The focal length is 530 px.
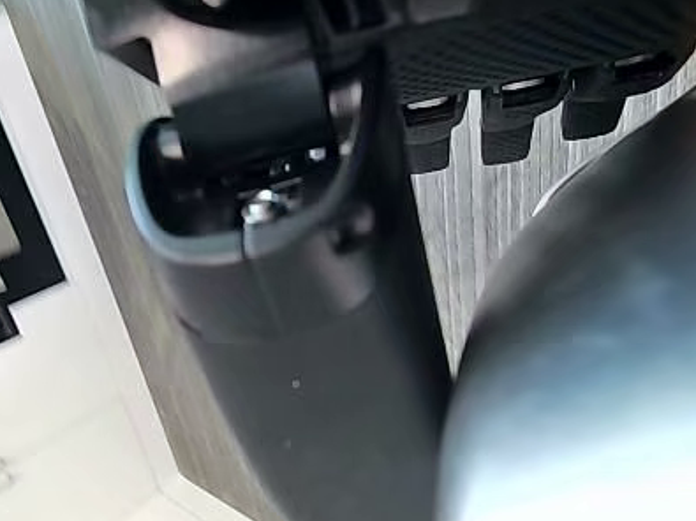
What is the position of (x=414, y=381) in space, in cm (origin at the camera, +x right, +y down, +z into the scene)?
(0.7, 1.3, 5.5)

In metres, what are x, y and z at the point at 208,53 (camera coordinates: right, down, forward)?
(-0.013, -0.019, 0.049)

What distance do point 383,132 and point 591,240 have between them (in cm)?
3.7

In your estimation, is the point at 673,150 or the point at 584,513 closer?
the point at 584,513

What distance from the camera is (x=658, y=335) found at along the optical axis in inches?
2.43

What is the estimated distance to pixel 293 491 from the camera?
0.194 feet

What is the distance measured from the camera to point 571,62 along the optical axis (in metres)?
0.074

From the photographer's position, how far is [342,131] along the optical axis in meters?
0.053

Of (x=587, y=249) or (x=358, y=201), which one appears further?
(x=587, y=249)

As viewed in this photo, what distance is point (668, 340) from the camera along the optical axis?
0.200ft

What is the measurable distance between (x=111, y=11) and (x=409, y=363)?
4.4 centimetres

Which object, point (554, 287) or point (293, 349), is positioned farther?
point (554, 287)

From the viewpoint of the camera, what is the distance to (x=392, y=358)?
0.175ft

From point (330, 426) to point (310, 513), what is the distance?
13 millimetres

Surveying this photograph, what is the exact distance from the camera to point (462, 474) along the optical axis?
0.061 m

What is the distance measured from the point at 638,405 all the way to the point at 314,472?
0.035m

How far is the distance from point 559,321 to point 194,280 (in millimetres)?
45

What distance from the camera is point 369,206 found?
49 mm

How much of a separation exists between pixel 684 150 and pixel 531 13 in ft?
0.103

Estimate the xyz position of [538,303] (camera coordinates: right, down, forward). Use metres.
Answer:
(0.024, 0.006, 0.072)

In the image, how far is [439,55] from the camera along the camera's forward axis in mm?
65
